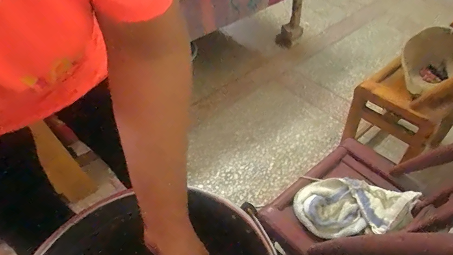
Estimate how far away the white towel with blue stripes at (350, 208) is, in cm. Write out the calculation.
Edges: (292, 209), (422, 194)
True size ≈ 31.0 cm
Size in the image = sqrt((422 - 292)^2 + (209 - 194)^2) = 131 px
Focal length ≈ 290 px
Depth = focal length * true size / size in the image = 290 * 31.0 / 131 = 68.6 cm
